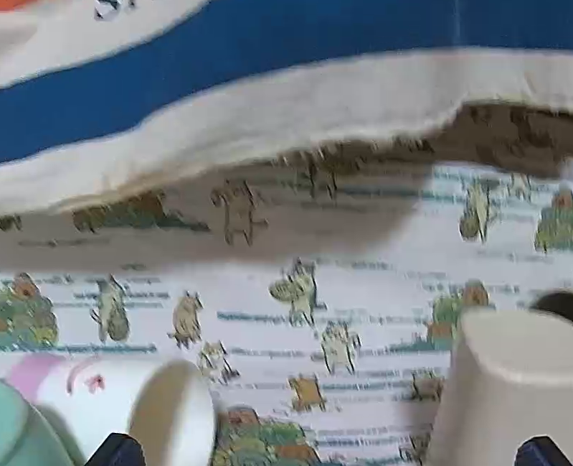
real distance the point at column 288, row 100 to the point at column 507, row 351:
163 mm.
3D distance between the point at column 112, row 179 and the point at column 366, row 194:
189 mm.
Distance (the point at column 471, row 409, the point at column 272, row 67):
189 mm.
the point at column 266, row 226 z-depth:
343 mm.
nearer the camera, the point at column 471, row 409 or the point at column 112, row 179:
The point at column 471, row 409.
